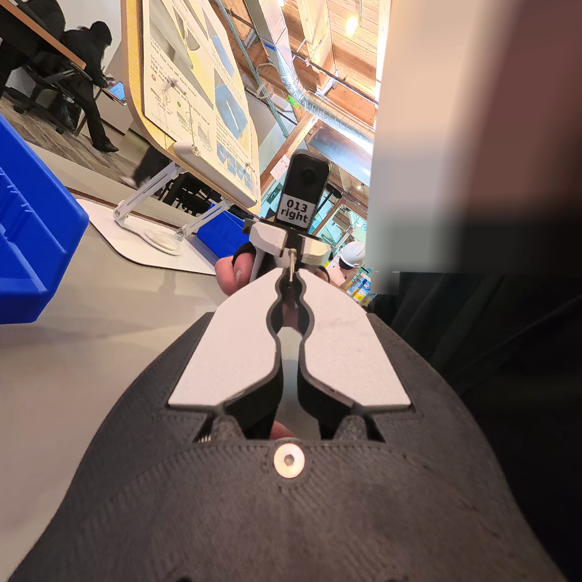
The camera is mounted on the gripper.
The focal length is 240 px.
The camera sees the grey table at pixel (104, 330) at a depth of 222 millimeters.
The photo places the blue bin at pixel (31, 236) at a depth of 160 millimeters.
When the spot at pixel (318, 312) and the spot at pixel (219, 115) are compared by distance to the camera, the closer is the spot at pixel (318, 312).
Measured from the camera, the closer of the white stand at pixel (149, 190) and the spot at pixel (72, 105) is the white stand at pixel (149, 190).
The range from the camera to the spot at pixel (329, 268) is 2096 millimeters.
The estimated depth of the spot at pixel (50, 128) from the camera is 2985 millimeters.
